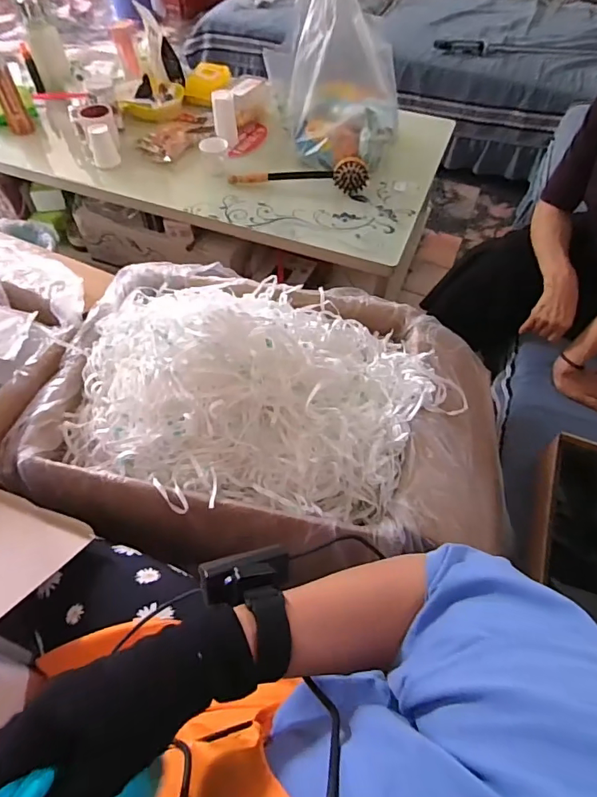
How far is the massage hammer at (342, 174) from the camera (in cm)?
124.7
